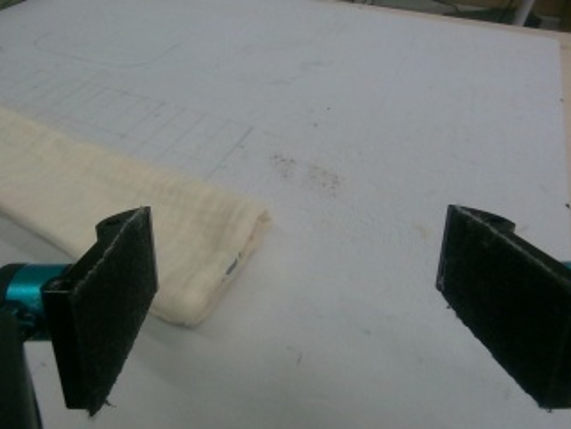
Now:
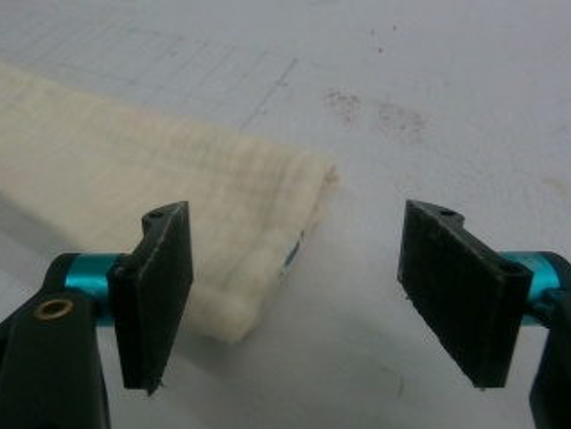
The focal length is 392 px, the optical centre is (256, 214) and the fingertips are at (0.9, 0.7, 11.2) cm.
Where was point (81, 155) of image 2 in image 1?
[83, 192]
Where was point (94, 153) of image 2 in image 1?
[93, 191]
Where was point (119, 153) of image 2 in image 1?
[113, 192]
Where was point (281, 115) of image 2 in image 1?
[236, 170]
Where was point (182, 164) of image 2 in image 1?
[159, 203]
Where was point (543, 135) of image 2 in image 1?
[419, 195]
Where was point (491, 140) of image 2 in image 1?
[383, 197]
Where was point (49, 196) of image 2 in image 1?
[58, 221]
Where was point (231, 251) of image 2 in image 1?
[191, 265]
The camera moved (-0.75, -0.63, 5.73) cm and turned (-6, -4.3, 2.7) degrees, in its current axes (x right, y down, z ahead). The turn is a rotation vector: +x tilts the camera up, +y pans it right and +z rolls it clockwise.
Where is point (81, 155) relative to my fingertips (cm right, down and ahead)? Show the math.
Same point in image 1: (83, 192)
Lens distortion: small
With the camera's turn undone = (83, 192) rotated by (6, 4.3, -2.7) degrees = (114, 159)
Disparity in x = 114 − 81 = 33 px
Pixels from centre = 114 − 256 = -142 px
Depth = (focal length × move right − pixels from centre × move ahead) ÷ disparity = (392 × (-0.75) − (-142) × 5.73) ÷ 33 = (-294 − (-813.66)) ÷ 33 = 519.66 ÷ 33 = 15.7 cm
Right of the camera = (x − centre x) × depth ÷ focal length = (81 − 256) × 15.7 ÷ 392 = -7.0 cm
Down from the camera = (y − centre y) × depth ÷ focal length = (155 − 214) × 15.7 ÷ 392 = -2.4 cm
From the fingertips = (right, down, depth) − fingertips = (-7.0, -2.4, 15.7) − (0.9, 0.7, 11.2) = (-7.9, -3.1, 4.5) cm
Would closing now pinch that exact spot? no
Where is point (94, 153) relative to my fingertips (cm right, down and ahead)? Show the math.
Same point in image 1: (93, 191)
Lens distortion: small
With the camera's turn undone = (93, 191) rotated by (6, 4.3, -2.7) degrees = (123, 158)
Disparity in x = 123 − 94 = 29 px
Pixels from centre = 123 − 256 = -133 px
Depth = (focal length × move right − pixels from centre × move ahead) ÷ disparity = (392 × (-0.75) − (-133) × 5.73) ÷ 29 = (-294 − (-762.09)) ÷ 29 = 468.09 ÷ 29 = 16.1 cm
Right of the camera = (x − centre x) × depth ÷ focal length = (94 − 256) × 16.1 ÷ 392 = -6.7 cm
Down from the camera = (y − centre y) × depth ÷ focal length = (153 − 214) × 16.1 ÷ 392 = -2.5 cm
From the fingertips = (right, down, depth) − fingertips = (-6.7, -2.5, 16.1) − (0.9, 0.7, 11.2) = (-7.6, -3.2, 4.9) cm
Would closing now pinch that exact spot? no
